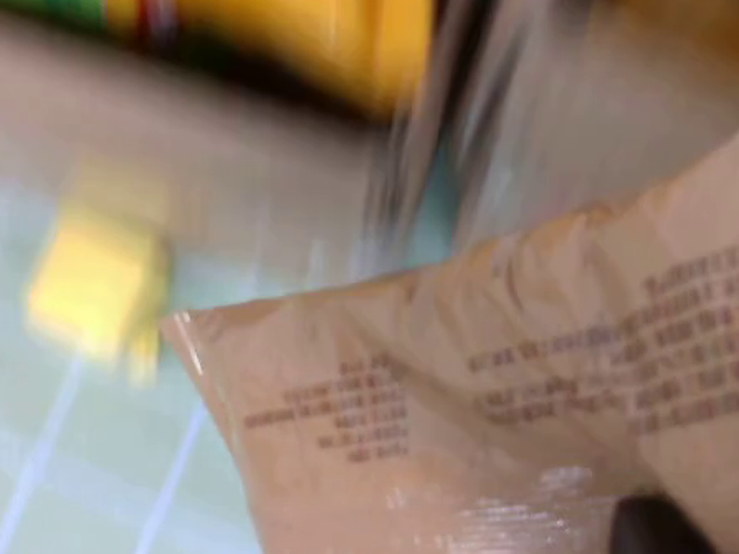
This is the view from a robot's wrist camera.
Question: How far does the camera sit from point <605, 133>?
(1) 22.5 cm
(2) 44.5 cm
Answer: (1)

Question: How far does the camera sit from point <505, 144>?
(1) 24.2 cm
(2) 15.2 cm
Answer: (1)

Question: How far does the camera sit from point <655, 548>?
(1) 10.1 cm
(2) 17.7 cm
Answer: (1)

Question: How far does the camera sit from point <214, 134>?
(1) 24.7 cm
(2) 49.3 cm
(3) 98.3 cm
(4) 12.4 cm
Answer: (1)

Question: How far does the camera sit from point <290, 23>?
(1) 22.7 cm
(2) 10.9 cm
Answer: (1)

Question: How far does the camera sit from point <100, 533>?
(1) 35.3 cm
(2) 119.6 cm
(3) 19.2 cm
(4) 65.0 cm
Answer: (1)

